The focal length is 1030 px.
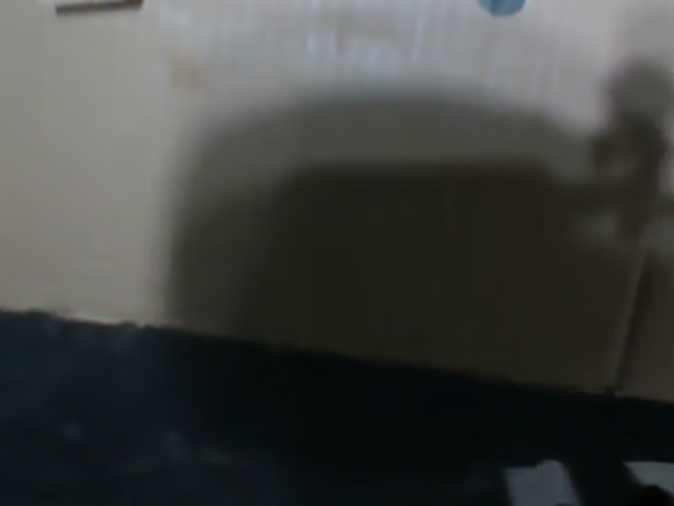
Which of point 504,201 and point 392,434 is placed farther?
point 392,434

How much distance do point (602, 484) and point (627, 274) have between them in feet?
0.31

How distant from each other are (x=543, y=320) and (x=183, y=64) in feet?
0.57

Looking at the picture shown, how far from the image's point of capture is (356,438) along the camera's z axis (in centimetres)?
43.3

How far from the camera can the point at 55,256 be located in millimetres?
413

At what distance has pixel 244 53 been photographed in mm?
388

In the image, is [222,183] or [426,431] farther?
[426,431]

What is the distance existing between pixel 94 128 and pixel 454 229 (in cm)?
14.2

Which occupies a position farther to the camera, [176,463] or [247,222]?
[176,463]

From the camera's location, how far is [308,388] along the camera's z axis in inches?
16.83

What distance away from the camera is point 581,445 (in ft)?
1.41

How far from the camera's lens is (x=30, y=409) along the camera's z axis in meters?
0.43

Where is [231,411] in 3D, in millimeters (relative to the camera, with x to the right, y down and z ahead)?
(-44, 66, 432)

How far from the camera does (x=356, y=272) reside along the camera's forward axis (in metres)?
0.41

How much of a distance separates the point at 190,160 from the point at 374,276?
0.278ft

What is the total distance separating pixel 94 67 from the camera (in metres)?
0.39

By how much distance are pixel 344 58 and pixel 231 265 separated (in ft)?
0.31

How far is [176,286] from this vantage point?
415 mm

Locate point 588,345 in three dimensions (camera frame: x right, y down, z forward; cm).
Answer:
(10.3, 3.8, 41.7)

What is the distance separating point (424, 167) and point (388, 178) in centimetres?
1.5

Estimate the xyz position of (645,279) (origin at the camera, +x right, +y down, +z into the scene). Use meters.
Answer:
(0.124, 0.011, 0.408)
